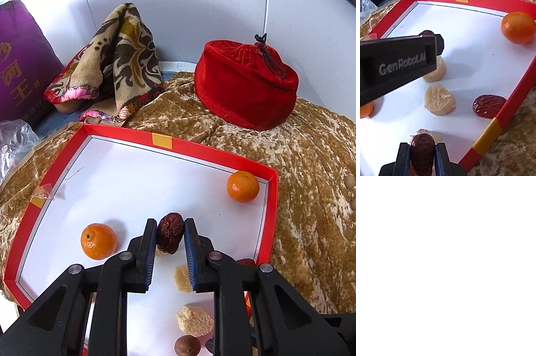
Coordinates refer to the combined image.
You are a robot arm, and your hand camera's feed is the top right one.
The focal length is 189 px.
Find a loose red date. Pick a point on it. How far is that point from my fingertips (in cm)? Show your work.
Where the fingertips would meet: pixel (421, 150), depth ≈ 12.9 cm
Loose red date: pixel (488, 105), depth ≈ 13.9 cm
Ahead = object depth - fingertip depth = 13.9 - 12.9 = 1.0 cm
Right of the fingertips ≈ 5.2 cm
Down from the fingertips ≈ -3.1 cm
Total distance = √(ahead² + right² + down²) = √(1.0² + 5.2² + (-3.1)²) = 6.1 cm
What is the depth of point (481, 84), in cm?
16.7
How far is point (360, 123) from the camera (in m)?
0.244
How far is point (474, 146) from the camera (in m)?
0.117
